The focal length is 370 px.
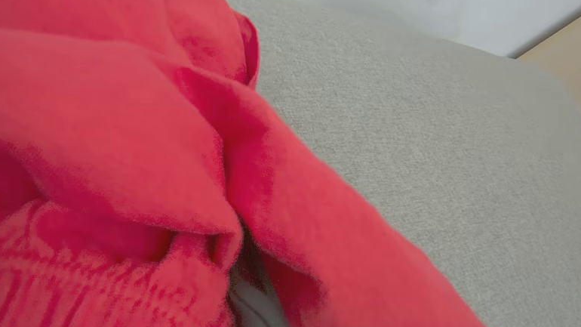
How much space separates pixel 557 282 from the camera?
0.27 meters

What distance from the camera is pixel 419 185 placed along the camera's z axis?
0.797 ft

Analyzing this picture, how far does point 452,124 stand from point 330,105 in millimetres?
112

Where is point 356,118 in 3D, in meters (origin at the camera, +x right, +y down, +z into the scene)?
(0.040, -0.027, 0.246)

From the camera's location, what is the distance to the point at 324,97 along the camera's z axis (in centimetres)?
24.1

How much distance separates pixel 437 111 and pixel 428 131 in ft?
0.09

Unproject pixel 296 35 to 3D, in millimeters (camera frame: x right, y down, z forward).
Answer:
(3, -84, 264)

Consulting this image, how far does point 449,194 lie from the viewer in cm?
25.4

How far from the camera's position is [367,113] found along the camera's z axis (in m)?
0.25

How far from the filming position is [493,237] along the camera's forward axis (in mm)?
255

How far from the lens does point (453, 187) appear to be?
260mm

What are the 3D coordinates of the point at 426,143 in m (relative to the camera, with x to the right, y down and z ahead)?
(0.089, -0.012, 0.270)

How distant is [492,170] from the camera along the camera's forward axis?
297mm

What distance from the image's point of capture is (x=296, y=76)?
238 mm
